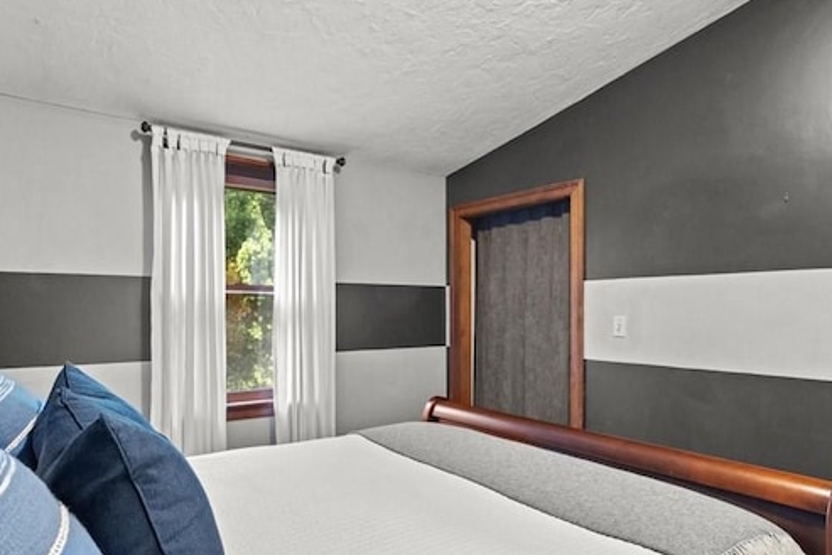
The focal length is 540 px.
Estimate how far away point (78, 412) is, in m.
1.161
